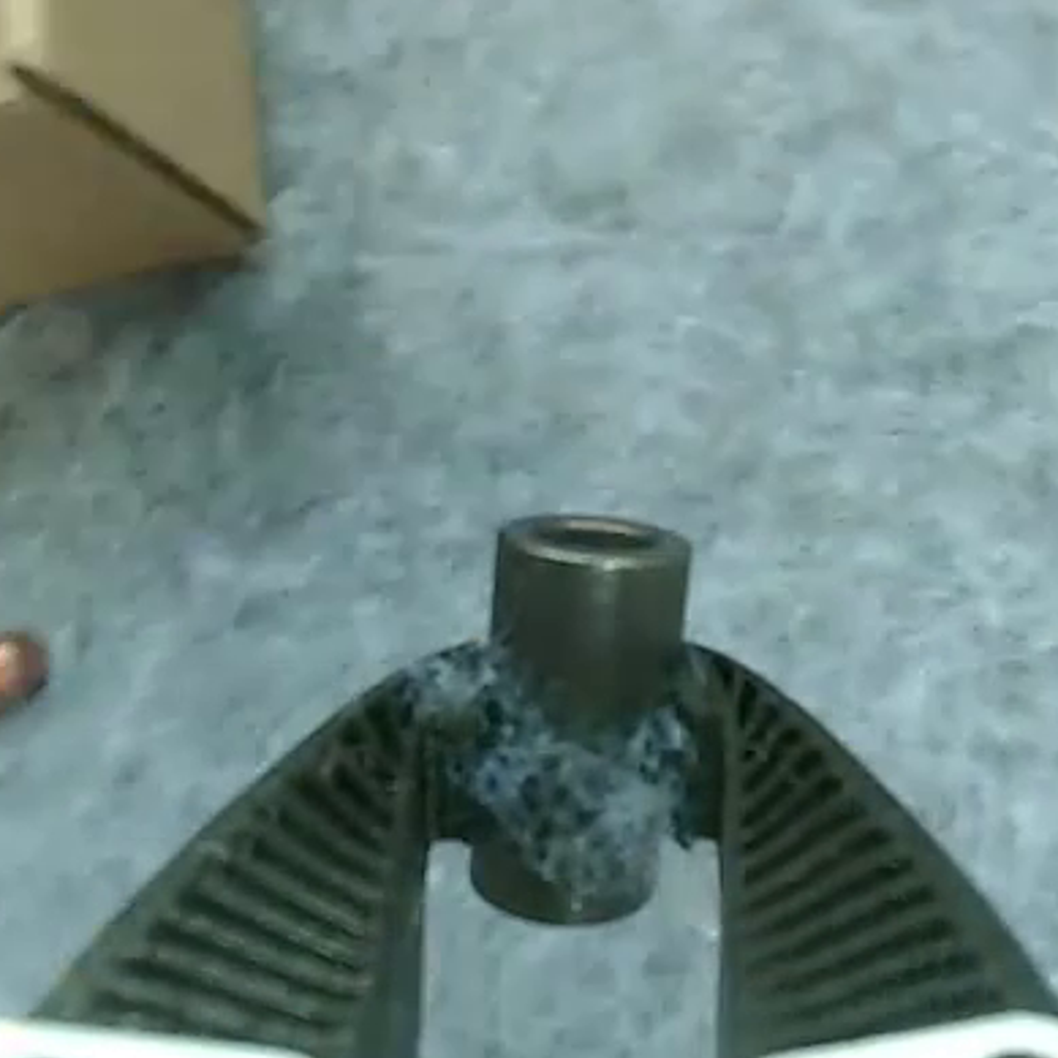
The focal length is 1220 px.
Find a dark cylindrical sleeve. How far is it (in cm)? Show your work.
Position in the image: (591, 583)
Endpoints: (565, 922), (598, 520)
Size in pixels = √((598 − 565)² + (922 − 520)²) = 403 px
Actual size ≈ 3.5 cm
Depth = focal length × actual size / size in pixels = 1220 × 3.5 / 403 = 10.6 cm
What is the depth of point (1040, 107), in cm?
16.5
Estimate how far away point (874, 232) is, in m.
0.166
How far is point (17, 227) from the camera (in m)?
0.168
